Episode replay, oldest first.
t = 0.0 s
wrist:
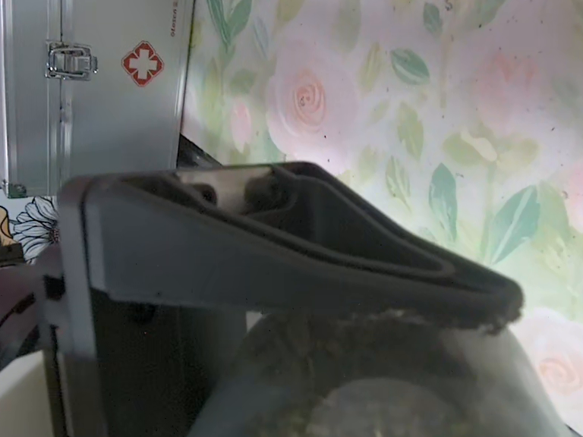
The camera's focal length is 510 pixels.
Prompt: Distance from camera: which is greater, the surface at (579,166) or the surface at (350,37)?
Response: the surface at (350,37)

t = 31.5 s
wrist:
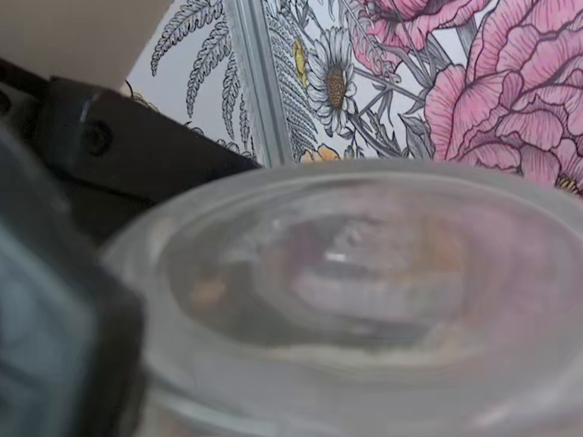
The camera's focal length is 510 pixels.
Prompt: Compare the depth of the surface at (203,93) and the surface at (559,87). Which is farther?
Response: the surface at (203,93)

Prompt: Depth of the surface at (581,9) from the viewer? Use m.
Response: 0.327m

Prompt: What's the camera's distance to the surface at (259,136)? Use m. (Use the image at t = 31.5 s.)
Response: 0.778m

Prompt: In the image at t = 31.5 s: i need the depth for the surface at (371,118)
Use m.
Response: 0.569m

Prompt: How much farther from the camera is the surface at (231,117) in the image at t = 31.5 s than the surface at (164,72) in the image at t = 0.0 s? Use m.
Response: 0.227m

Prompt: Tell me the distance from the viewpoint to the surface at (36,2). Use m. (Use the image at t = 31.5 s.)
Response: 0.130m

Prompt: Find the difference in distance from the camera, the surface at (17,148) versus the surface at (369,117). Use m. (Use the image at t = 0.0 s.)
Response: 0.125m

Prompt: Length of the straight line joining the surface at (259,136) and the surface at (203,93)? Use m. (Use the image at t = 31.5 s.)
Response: 0.096m

